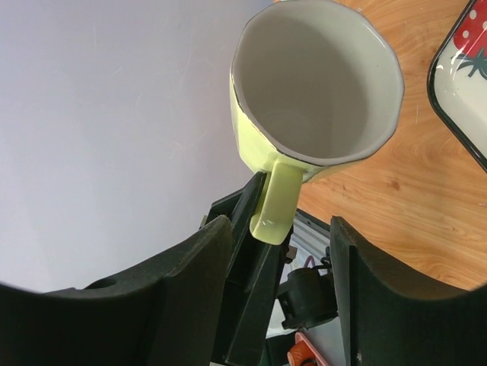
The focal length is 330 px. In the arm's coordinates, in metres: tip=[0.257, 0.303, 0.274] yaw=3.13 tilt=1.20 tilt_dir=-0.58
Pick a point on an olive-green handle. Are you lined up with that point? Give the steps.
Olive-green handle: at (272, 220)
Spot straight below the gripper: (280, 223)
Error right in the picture ≈ -0.002 m
Error up in the picture ≈ 0.001 m
Picture right, in the arm's axes = (cos(yaw), sin(yaw)) = (cos(3.13), sin(3.13)) = (-1.000, 0.012)
Picture up, in the arm's axes = (-sin(yaw), cos(yaw)) = (-0.012, -1.000)
Move = error right × picture right + error up × picture up = -0.002 × (-1.000, 0.012) + 0.001 × (-0.012, -1.000) = (0.002, -0.001) m
New position = tip + move = (0.257, 0.303) + (0.002, -0.001) = (0.259, 0.302) m
Distance to move = √(0.002² + (-0.001)²) = 0.002 m
Lined up (within 0.02 m)? 0.002 < 0.02, so yes
